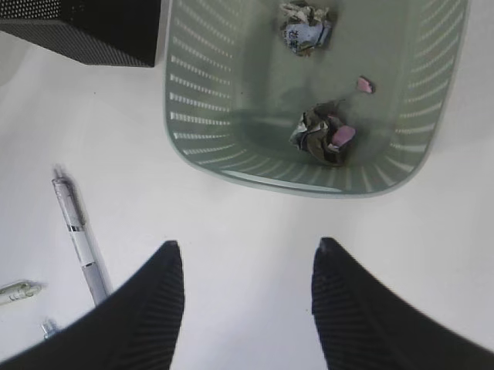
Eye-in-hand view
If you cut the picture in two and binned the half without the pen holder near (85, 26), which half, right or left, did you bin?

Right.

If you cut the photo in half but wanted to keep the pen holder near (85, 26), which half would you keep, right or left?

Left.

